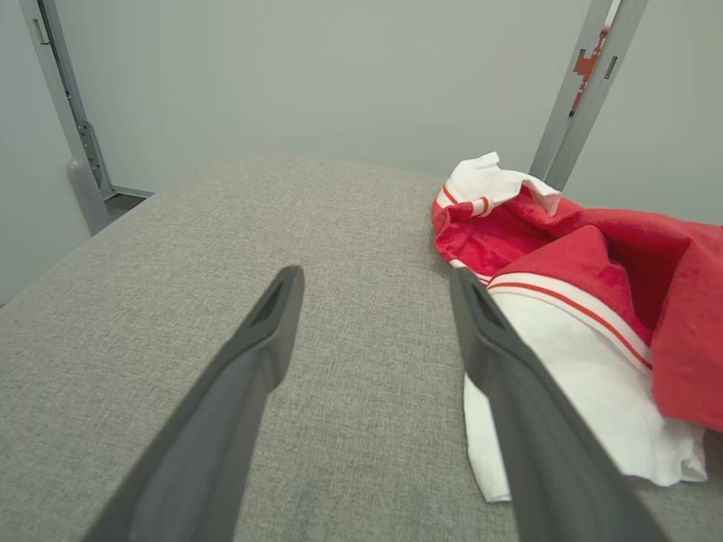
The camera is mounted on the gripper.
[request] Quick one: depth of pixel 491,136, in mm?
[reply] Maybe 671 mm.
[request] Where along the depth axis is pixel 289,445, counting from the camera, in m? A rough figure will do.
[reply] Estimated at 0.18 m.
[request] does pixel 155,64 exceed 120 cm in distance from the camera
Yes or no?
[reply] no
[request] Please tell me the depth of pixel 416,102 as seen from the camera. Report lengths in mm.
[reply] About 659 mm from the camera.
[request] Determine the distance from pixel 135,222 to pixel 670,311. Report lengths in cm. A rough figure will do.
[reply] About 40 cm, straight-line.
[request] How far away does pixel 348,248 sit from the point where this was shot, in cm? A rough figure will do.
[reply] Estimated at 29 cm.
